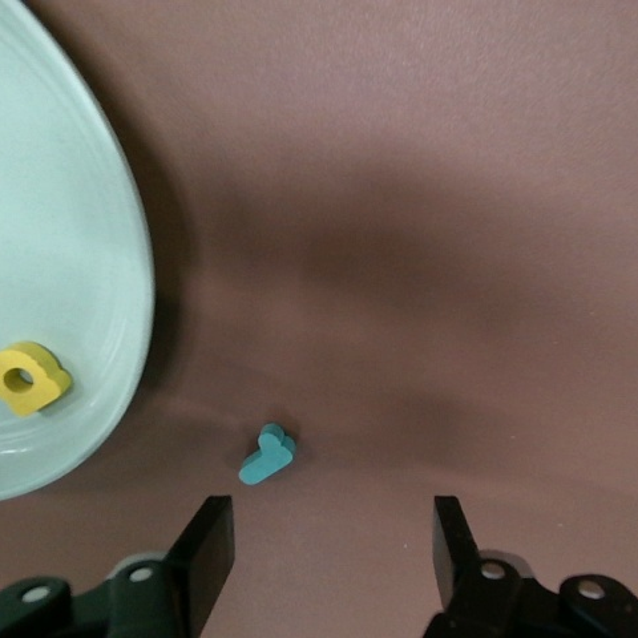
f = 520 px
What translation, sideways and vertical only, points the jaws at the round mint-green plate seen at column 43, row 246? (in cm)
10.1 cm left and 8.8 cm up
